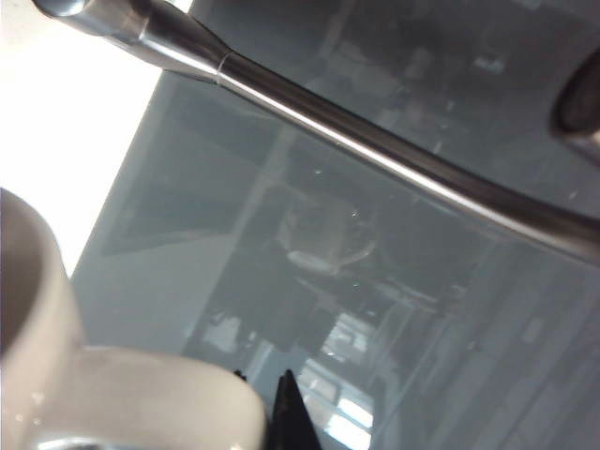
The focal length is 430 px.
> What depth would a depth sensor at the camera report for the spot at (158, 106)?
14.3 in.
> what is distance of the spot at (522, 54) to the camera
11.7 in.
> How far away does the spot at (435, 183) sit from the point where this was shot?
9.6 in.
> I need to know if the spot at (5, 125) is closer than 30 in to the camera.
Yes.
